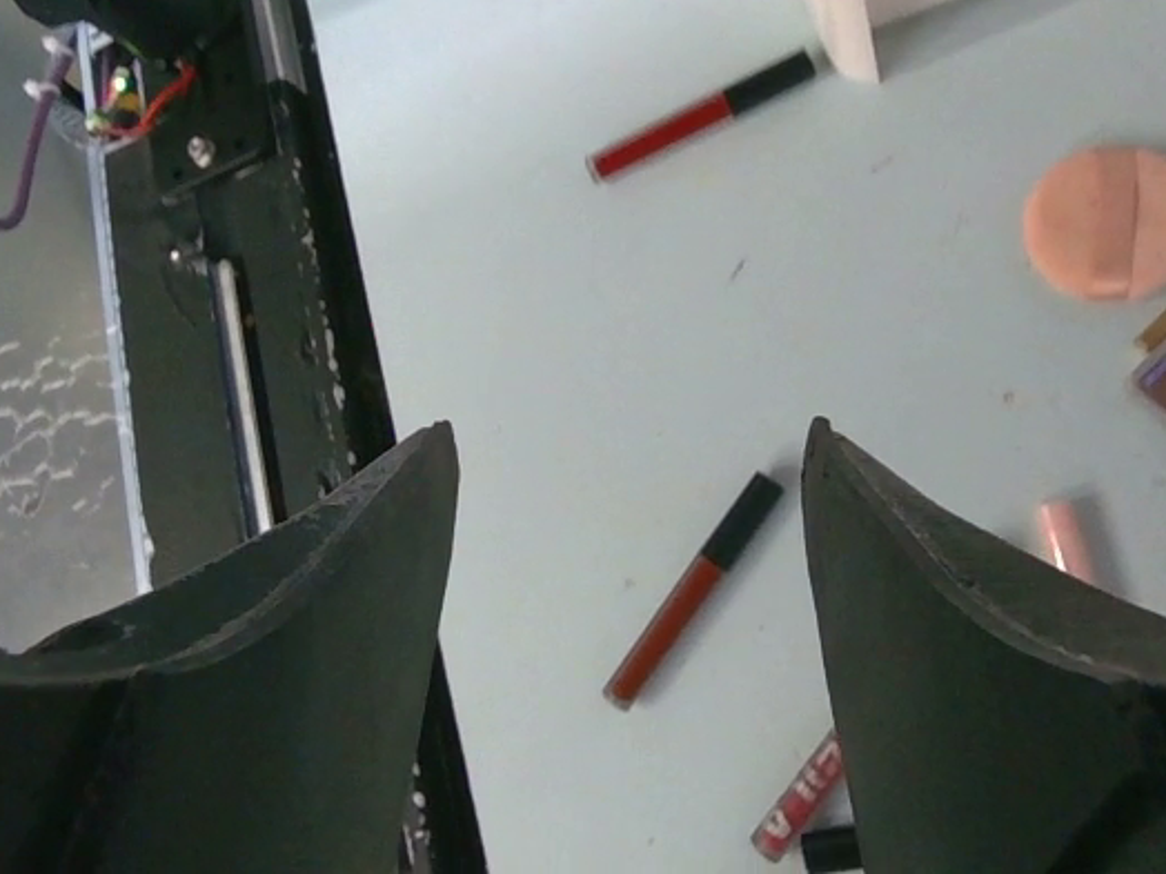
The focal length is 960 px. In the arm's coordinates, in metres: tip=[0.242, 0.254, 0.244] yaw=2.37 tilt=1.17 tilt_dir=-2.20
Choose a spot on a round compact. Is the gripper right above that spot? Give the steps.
Round compact: at (1115, 216)
Where the gripper would land: (817, 530)
Error right in the image ~ 0.112 m
Error up in the image ~ 0.107 m
Image right, in the arm's axes = (cos(yaw), sin(yaw)) = (cos(2.37), sin(2.37)) = (-0.717, 0.697)
Image up, in the arm's axes = (-sin(yaw), cos(yaw)) = (-0.697, -0.717)
Move = error right * image right + error up * image up = 0.112 * (-0.717, 0.697) + 0.107 * (-0.697, -0.717) = (-0.155, 0.001) m
Target = tip + move = (0.242, 0.254) + (-0.155, 0.001) = (0.087, 0.255) m
Distance to move = sqrt((-0.155)**2 + 0.001**2) = 0.155 m
Lined up (within 0.02 m)? 0.155 >= 0.02, so no
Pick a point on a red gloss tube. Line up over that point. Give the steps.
Red gloss tube: at (715, 561)
Where the gripper would land: (817, 530)
Error right in the image ~ -0.038 m
Error up in the image ~ -0.012 m
Image right, in the arm's axes = (cos(yaw), sin(yaw)) = (cos(2.37), sin(2.37)) = (-0.717, 0.697)
Image up, in the arm's axes = (-sin(yaw), cos(yaw)) = (-0.697, -0.717)
Move = error right * image right + error up * image up = -0.038 * (-0.717, 0.697) + (-0.012) * (-0.697, -0.717) = (0.036, -0.018) m
Target = tip + move = (0.242, 0.254) + (0.036, -0.018) = (0.278, 0.236) m
Distance to move = sqrt(0.036**2 + (-0.018)**2) = 0.040 m
Lined up before the move (within 0.02 m)? 0.040 >= 0.02, so no
